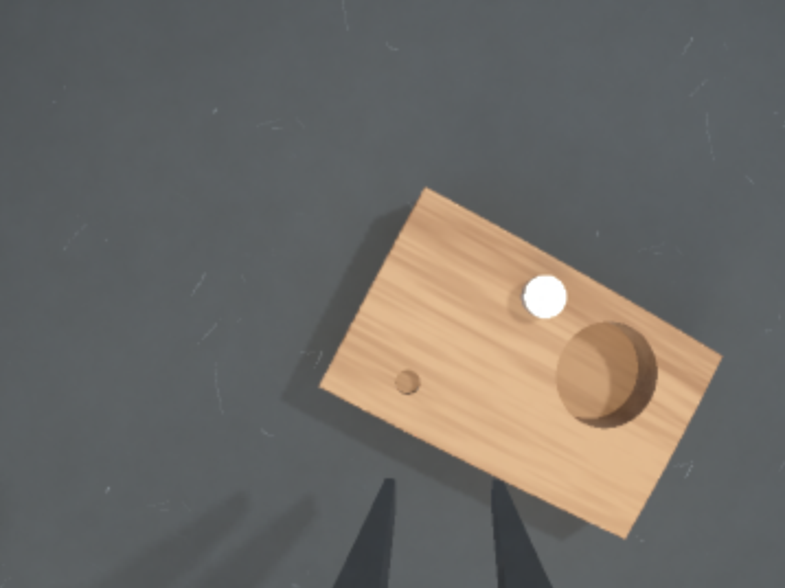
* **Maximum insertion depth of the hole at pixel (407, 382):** 5 millimetres
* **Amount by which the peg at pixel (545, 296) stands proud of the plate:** 9 millimetres
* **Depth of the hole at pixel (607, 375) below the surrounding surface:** 23 millimetres
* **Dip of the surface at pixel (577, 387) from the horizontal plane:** 0 degrees
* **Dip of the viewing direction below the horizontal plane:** 90 degrees
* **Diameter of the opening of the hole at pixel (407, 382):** 9 millimetres
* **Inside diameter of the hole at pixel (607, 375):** 41 millimetres
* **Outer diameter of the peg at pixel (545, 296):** 15 millimetres
